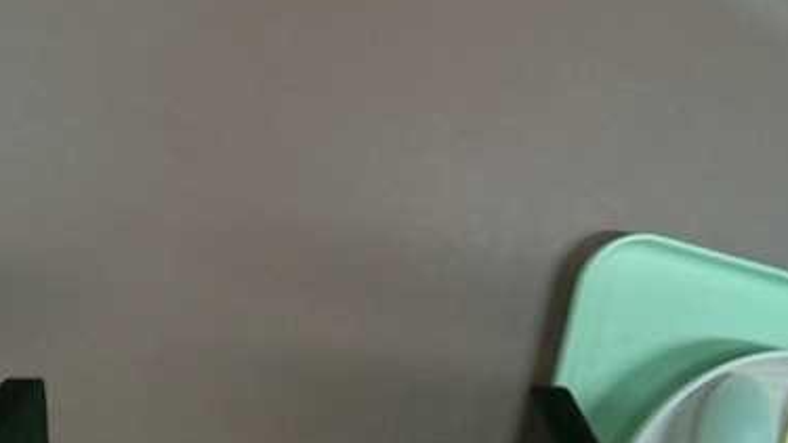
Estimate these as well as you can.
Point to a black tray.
I can't find the black tray in this picture.
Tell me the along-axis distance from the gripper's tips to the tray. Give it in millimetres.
Something like 233 millimeters.
